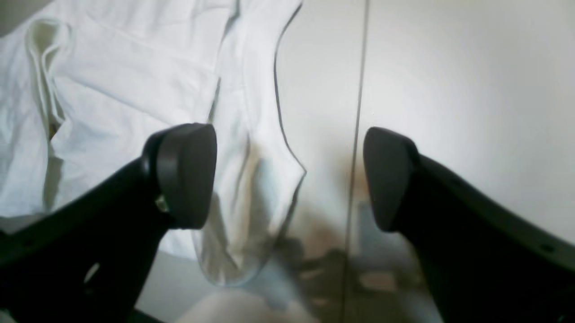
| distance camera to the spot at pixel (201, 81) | 21cm |
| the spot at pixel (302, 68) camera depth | 18cm |
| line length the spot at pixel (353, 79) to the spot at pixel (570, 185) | 14cm |
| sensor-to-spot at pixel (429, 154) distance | 16cm |
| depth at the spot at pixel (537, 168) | 14cm |
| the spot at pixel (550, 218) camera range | 13cm |
